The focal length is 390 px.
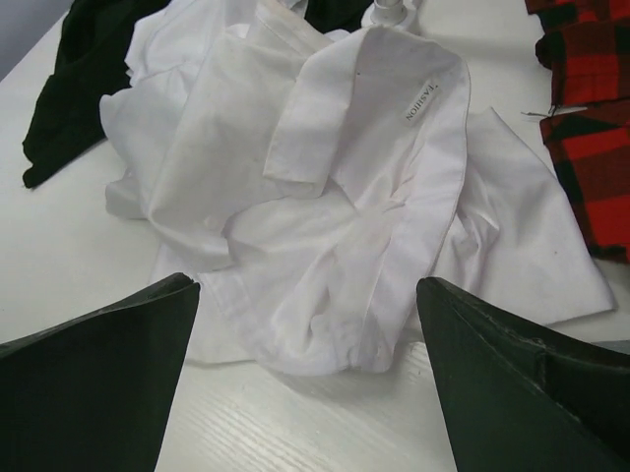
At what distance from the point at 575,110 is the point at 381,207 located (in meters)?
0.19

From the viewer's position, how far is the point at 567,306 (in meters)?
0.25

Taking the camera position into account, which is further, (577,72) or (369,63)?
(577,72)

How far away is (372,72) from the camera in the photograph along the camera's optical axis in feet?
0.90

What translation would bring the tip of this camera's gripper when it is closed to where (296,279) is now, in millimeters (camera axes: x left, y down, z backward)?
(10, 19, -165)

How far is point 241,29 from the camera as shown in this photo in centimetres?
30.8

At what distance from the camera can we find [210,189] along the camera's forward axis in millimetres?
297

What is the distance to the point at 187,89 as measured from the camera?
326mm

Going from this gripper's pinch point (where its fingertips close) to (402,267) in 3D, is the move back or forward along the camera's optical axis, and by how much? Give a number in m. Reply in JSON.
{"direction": "forward", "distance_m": 0.099}

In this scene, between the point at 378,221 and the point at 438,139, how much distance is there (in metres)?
0.08

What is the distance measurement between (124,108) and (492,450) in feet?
1.23

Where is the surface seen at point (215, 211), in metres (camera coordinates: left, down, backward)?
(0.079, -0.017, -0.315)

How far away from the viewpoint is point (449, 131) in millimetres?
273

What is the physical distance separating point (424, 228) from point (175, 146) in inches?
7.21

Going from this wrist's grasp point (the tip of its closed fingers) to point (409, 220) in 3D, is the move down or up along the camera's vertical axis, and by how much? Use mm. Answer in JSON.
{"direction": "up", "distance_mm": 27}

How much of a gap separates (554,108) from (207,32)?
0.31 metres

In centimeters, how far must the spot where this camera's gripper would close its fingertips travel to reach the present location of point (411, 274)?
11.7

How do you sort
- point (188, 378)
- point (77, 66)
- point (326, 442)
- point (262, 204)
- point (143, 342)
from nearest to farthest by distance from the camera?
point (143, 342), point (326, 442), point (188, 378), point (262, 204), point (77, 66)

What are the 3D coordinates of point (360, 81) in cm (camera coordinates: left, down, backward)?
(-3.6, -11.3, -28.7)

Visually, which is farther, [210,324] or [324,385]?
[210,324]

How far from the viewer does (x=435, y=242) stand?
0.828ft

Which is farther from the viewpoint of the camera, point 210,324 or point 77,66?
point 77,66

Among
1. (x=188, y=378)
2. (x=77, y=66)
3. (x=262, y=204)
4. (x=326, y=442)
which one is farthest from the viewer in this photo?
(x=77, y=66)

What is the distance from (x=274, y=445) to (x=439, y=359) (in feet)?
0.62

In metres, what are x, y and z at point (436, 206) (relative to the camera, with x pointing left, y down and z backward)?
(-0.085, -0.018, -0.264)

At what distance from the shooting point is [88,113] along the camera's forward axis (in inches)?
17.53

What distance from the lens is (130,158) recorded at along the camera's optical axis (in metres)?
0.34
